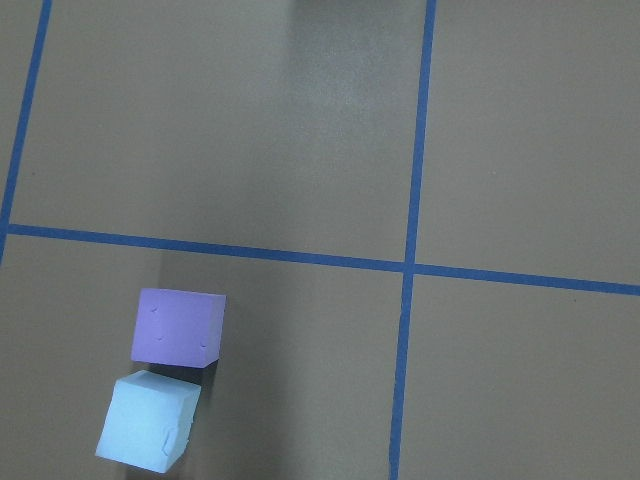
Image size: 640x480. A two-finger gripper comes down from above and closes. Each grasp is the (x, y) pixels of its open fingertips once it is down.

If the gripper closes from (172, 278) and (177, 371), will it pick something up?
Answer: Yes

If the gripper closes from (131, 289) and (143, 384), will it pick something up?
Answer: No

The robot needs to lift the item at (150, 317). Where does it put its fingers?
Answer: [[181, 369], [187, 280]]

